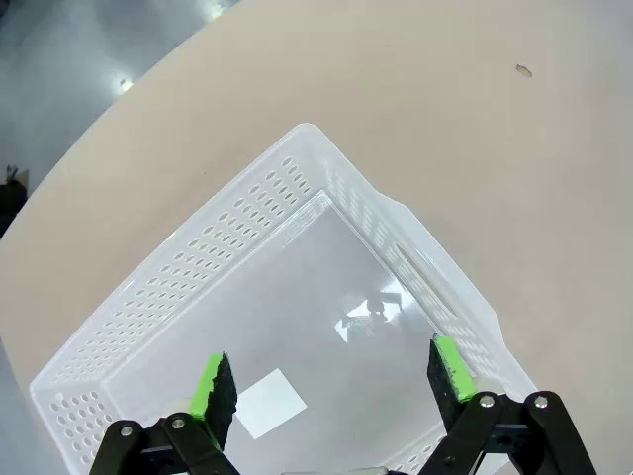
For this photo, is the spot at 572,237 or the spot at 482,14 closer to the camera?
spot at 572,237
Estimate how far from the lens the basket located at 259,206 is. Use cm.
21.5
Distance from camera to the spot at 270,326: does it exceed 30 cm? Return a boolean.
False
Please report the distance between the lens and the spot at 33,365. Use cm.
27.7
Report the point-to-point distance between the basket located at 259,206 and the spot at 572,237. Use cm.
22.5
